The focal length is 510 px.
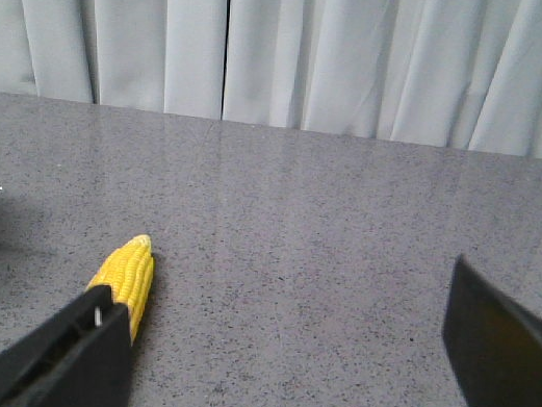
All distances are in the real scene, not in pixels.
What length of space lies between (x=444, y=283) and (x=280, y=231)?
177 millimetres

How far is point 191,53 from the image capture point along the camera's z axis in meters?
0.76

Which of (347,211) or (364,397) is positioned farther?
(347,211)

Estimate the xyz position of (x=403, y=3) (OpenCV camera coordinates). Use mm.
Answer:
(186, -281, 709)

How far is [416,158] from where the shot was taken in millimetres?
767

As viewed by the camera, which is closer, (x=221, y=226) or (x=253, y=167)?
(x=221, y=226)

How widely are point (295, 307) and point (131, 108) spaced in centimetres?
48.3

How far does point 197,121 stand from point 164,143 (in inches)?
3.71

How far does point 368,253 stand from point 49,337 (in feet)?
1.58

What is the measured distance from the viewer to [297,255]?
0.53 meters

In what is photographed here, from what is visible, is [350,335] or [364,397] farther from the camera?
[350,335]

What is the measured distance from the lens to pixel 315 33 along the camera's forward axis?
744 mm

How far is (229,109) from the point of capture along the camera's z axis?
80.2cm

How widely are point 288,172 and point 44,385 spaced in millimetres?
610

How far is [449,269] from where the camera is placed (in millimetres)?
542

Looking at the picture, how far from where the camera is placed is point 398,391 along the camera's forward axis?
1.316 feet

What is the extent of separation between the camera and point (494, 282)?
0.53m

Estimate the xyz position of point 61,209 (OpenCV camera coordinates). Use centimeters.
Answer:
(-22.4, 0.6, 55.5)

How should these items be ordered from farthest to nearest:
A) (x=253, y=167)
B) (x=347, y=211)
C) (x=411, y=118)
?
(x=411, y=118) → (x=253, y=167) → (x=347, y=211)

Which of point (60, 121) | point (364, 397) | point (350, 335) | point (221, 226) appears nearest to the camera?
point (364, 397)

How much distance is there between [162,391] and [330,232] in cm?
26.3

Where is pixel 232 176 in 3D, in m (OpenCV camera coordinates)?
(-0.050, -0.035, 0.659)

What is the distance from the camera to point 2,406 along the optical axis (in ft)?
0.23
